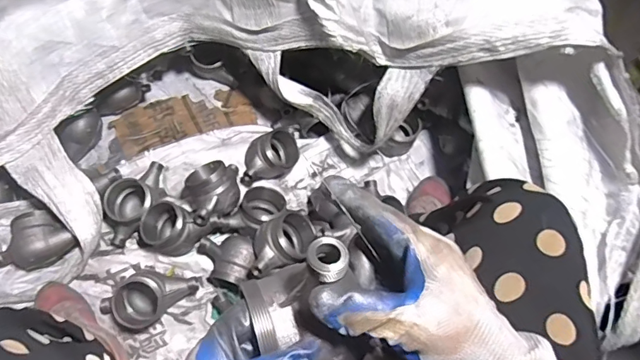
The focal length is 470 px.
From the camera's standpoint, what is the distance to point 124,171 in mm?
862

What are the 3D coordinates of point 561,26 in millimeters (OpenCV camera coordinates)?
(325, -209, 658)

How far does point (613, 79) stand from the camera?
667mm

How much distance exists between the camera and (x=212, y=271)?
78.9 centimetres

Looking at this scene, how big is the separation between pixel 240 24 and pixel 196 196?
1.052ft

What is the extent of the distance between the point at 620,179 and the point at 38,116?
0.922 m

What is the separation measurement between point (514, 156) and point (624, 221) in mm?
176

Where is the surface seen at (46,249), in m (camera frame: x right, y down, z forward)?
(-0.454, 0.115, 0.742)

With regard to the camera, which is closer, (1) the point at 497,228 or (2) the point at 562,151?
(1) the point at 497,228

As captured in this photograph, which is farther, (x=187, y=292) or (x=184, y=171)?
(x=184, y=171)

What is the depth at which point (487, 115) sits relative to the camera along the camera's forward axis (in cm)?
77.7

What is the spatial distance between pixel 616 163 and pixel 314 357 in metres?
0.630

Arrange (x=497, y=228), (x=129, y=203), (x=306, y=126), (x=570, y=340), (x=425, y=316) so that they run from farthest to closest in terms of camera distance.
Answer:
(x=306, y=126) > (x=129, y=203) > (x=497, y=228) > (x=570, y=340) > (x=425, y=316)

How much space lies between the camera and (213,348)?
0.964 ft

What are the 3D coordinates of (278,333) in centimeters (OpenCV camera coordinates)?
(-2.8, 9.9, 30.6)

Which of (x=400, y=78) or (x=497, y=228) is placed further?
(x=400, y=78)

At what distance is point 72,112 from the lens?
0.789 m

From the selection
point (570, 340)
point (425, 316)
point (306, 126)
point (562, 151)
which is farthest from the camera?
point (306, 126)

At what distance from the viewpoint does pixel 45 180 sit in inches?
29.15

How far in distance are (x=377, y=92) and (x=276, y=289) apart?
56.5 centimetres

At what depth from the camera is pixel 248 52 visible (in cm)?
84.7

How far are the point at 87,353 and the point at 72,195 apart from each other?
0.374 meters

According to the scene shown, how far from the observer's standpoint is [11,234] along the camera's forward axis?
31.04 inches
